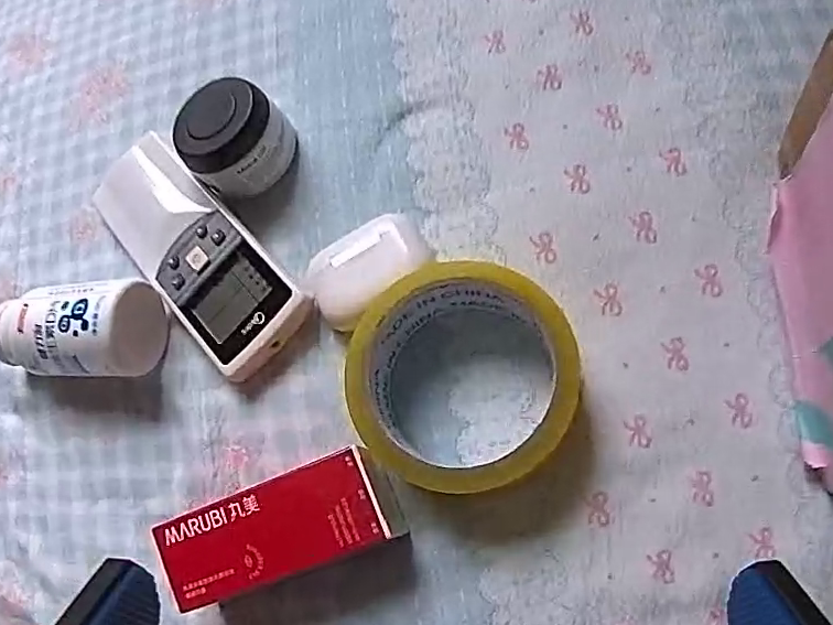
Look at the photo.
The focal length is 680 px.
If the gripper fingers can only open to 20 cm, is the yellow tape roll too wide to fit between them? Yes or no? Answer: no
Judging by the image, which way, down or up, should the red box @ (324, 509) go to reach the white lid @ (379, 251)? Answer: up
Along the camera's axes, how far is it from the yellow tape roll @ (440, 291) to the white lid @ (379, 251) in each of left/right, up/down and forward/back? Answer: left 2.8 cm, up 2.1 cm and forward 2.4 cm
